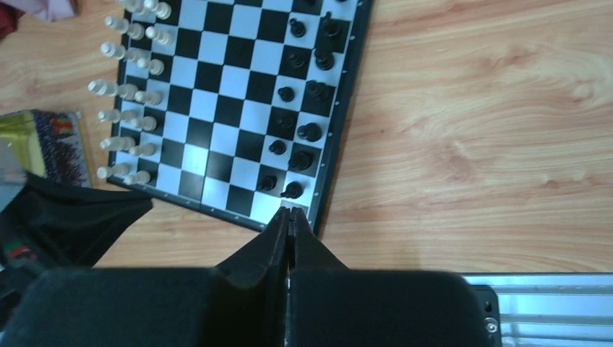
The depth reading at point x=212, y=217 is 381 mm.
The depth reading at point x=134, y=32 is 350 mm.
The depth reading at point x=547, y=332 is 298 mm.
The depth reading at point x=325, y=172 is 320 mm.
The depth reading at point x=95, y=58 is 399 mm.
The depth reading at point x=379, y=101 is 314 mm.
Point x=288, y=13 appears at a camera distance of 311 mm.
